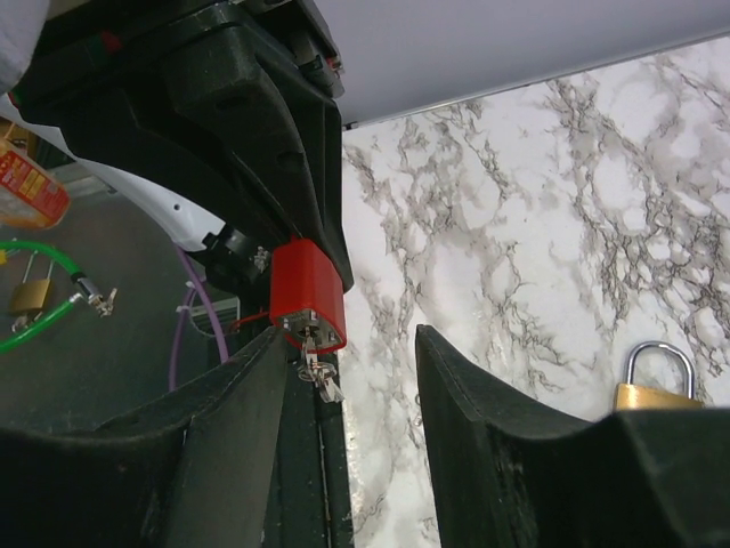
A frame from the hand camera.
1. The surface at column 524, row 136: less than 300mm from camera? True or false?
false
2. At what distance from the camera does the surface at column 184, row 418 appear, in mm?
~76mm
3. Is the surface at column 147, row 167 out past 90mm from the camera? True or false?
true
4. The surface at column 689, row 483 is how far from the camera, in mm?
~30mm
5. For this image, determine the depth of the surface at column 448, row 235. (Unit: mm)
~536mm
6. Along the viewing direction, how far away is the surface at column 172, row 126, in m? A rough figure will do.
~0.12m
